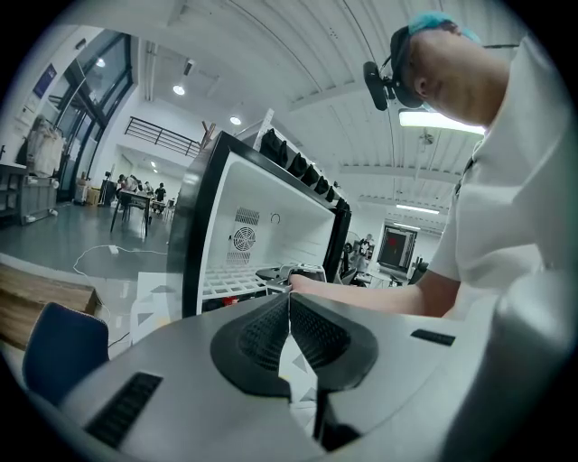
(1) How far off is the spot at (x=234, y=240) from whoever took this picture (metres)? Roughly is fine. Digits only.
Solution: 0.41
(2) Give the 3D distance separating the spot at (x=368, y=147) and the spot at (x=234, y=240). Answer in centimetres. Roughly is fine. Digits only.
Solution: 274
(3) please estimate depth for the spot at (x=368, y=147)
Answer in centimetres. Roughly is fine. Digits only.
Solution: 203
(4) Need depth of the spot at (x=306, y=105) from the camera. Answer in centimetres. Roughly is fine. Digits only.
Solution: 135
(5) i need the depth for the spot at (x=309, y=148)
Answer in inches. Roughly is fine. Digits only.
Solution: 91
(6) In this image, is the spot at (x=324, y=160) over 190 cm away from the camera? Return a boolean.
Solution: True
